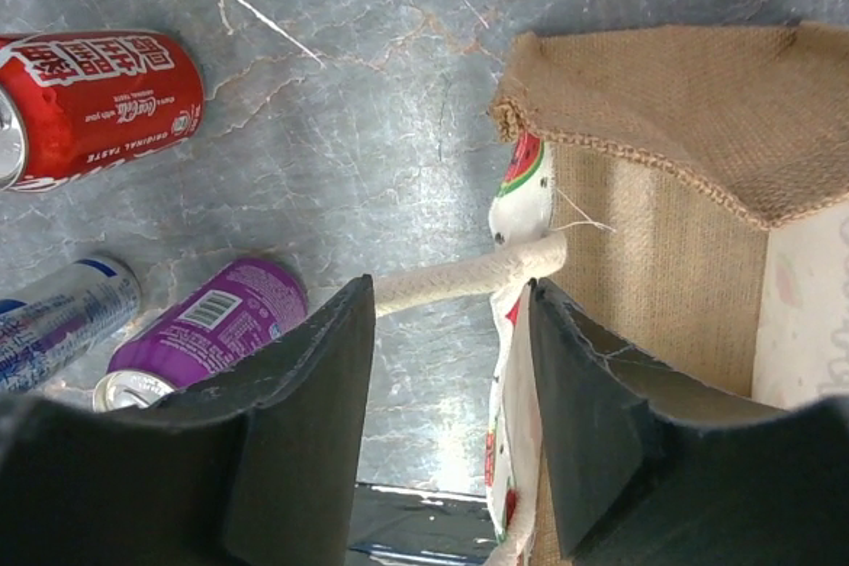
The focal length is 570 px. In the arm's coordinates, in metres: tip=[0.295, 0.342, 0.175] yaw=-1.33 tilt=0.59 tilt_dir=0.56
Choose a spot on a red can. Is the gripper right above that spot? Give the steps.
Red can: pixel (89, 102)
Spot straight below the gripper: (453, 293)
Offset right in the picture ≈ -0.171 m
Offset up in the picture ≈ 0.040 m
Picture right, in the arm's axes = (cos(yaw), sin(yaw)) = (cos(-1.33), sin(-1.33)) = (0.238, -0.971)
Picture up, in the arm's axes = (-sin(yaw), cos(yaw)) = (0.971, 0.238)
Move = offset right × picture right + offset up × picture up = -0.171 × (0.238, -0.971) + 0.040 × (0.971, 0.238) = (-0.002, 0.176) m
New position = tip + move = (0.295, 0.342) + (-0.002, 0.176) = (0.293, 0.518) m
Length of the move = √((-0.002)² + 0.176²) = 0.176 m
Lined up (within 0.02 m)? 0.176 ≥ 0.02, so no
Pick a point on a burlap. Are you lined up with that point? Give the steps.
Burlap: pixel (764, 122)
Spot straight below the gripper: (453, 293)
Offset right in the picture ≈ 0.086 m
Offset up in the picture ≈ 0.041 m
Picture right, in the arm's axes = (cos(yaw), sin(yaw)) = (cos(-1.33), sin(-1.33)) = (0.238, -0.971)
Picture up, in the arm's axes = (-sin(yaw), cos(yaw)) = (0.971, 0.238)
Move = offset right × picture right + offset up × picture up = 0.086 × (0.238, -0.971) + 0.041 × (0.971, 0.238) = (0.060, -0.074) m
New position = tip + move = (0.295, 0.342) + (0.060, -0.074) = (0.355, 0.268) m
Length of the move = √(0.060² + (-0.074)²) = 0.095 m
Lined up (within 0.02 m)? 0.095 ≥ 0.02, so no
